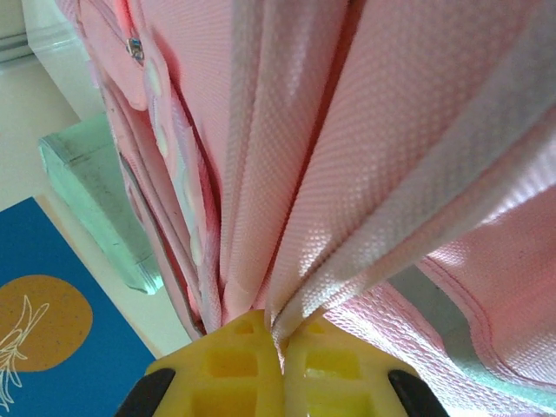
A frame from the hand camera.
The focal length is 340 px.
how far point <276, 298> from point <66, 152>
Use cm. Reply in plain English.
=> That's roughly 44.6 centimeters.
Depth to point <242, 366>, please. Use cm. Reply in plain English.
=> Looks like 7.2 centimeters.
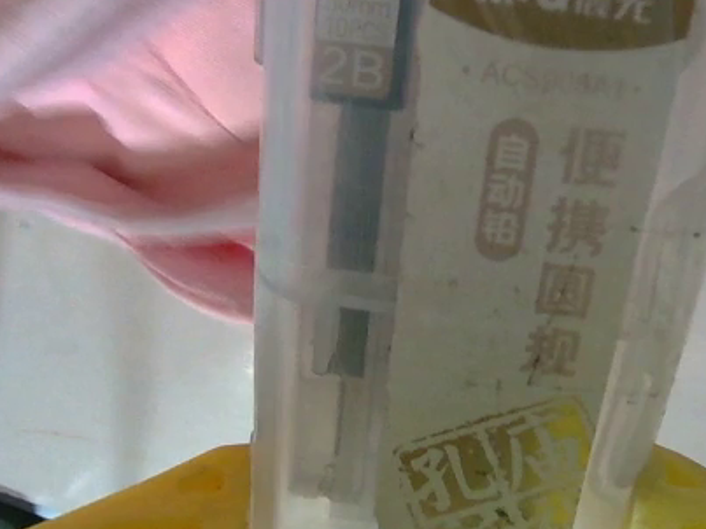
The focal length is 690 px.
how far point <386, 16> from point <698, 69>
Use cm. Reply in plain English.
=> That's roughly 3.0 centimeters.
Depth to point <465, 393>, please. Use cm. Reply in plain English.
=> Looks like 7.6 centimeters.
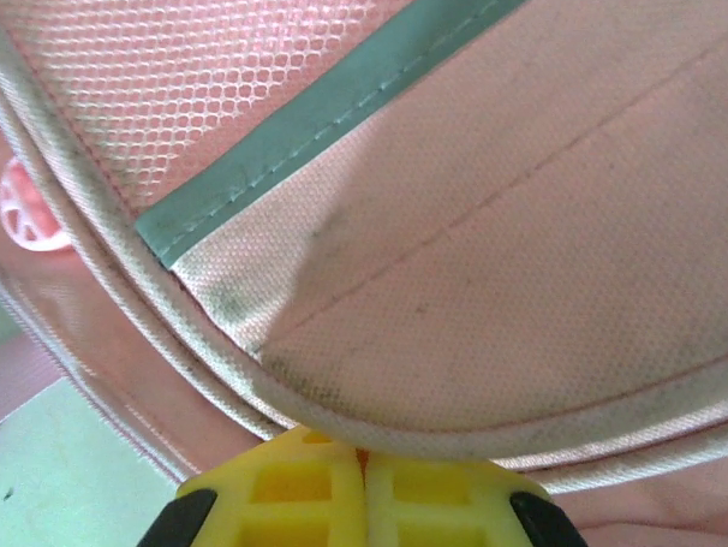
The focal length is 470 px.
how far point <693, 81> from point <464, 239>
Use cm. Reply in plain English.
=> That's roughly 5.1 centimeters.
Depth to point <615, 108>, please. Use cm. Reply in plain English.
=> Looks like 9.0 centimeters.
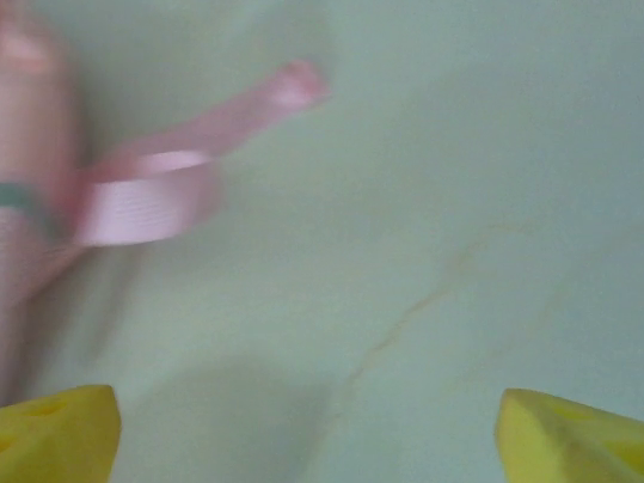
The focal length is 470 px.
how far point <350, 476> from point <641, 368>
Use cm. Reply in plain English.
=> That's roughly 14.0 centimeters.
Depth to point <329, 312>, please. Use cm. Reply in plain English.
=> Looks like 21.8 centimeters.
